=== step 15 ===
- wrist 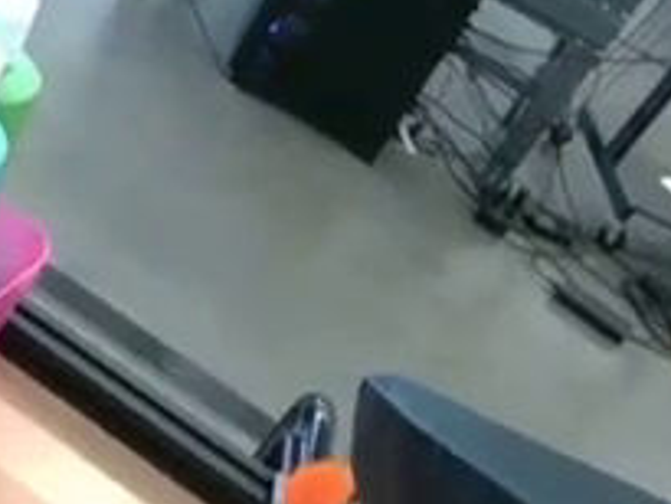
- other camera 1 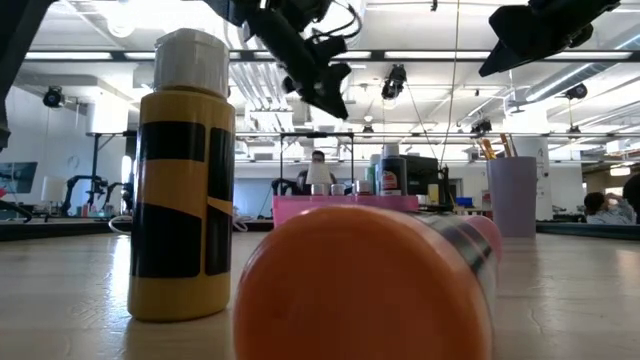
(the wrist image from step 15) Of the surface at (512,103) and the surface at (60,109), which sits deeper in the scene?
The surface at (512,103)

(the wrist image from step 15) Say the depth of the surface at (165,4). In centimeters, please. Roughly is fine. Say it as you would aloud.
Three hundred two centimetres

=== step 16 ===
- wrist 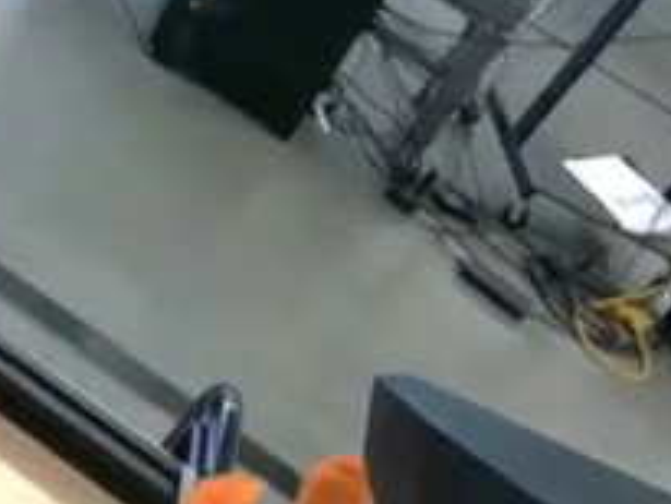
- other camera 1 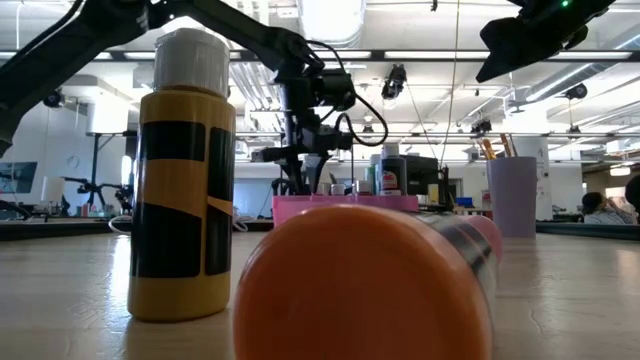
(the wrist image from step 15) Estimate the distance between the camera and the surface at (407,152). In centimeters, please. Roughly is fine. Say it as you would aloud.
Three hundred two centimetres

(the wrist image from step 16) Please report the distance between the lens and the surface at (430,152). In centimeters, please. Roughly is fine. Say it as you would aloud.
Three hundred eleven centimetres

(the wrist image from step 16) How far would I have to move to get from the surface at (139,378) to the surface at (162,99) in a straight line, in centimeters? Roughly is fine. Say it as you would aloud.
One hundred one centimetres

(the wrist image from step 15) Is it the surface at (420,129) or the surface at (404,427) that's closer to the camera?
The surface at (404,427)

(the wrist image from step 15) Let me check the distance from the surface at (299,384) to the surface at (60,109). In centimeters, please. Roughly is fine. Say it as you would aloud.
Eighty-four centimetres

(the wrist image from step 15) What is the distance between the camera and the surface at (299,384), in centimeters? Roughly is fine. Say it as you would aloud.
Two hundred centimetres

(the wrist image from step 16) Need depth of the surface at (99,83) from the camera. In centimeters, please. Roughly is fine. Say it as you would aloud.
Two hundred fifty-four centimetres

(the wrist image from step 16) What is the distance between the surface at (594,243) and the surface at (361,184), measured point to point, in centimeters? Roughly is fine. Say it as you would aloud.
Seventy-seven centimetres

